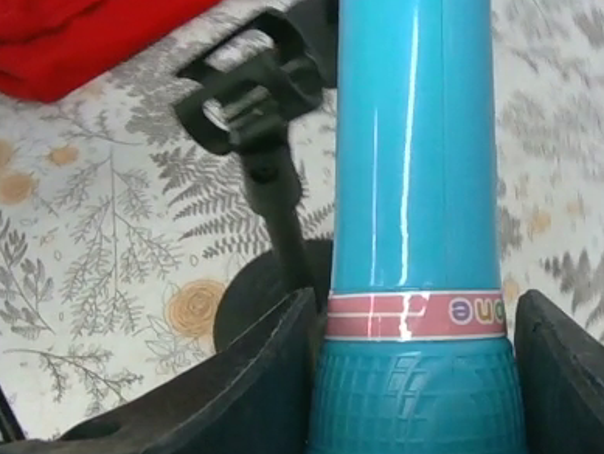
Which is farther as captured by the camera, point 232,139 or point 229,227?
point 229,227

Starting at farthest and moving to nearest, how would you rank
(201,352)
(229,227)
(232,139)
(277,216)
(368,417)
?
1. (229,227)
2. (201,352)
3. (277,216)
4. (232,139)
5. (368,417)

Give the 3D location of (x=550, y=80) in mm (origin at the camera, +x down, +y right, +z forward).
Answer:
(-116, 196, 505)

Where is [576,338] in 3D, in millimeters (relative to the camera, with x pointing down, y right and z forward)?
(18, 45, 105)

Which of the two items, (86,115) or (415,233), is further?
(86,115)

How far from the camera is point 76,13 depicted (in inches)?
23.23

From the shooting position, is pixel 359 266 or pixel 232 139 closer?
pixel 359 266

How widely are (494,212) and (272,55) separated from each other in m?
0.131

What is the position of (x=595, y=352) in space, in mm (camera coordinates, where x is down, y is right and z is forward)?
(20, 45, 98)

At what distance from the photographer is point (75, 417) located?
40.0 cm

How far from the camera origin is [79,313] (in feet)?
1.443

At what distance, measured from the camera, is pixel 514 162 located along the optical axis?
0.462 meters

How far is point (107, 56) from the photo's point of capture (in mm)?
566

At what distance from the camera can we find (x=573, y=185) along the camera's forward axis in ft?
1.453

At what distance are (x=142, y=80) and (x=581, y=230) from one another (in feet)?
1.172

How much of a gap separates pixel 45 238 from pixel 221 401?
0.420m

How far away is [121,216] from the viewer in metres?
0.480

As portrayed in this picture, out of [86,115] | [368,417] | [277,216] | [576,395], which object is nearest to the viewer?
[576,395]

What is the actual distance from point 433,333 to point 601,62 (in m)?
0.473

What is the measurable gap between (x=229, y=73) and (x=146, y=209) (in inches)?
10.21

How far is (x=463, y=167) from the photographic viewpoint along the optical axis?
125 millimetres

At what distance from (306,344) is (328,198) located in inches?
13.44

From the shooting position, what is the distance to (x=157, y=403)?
90 mm
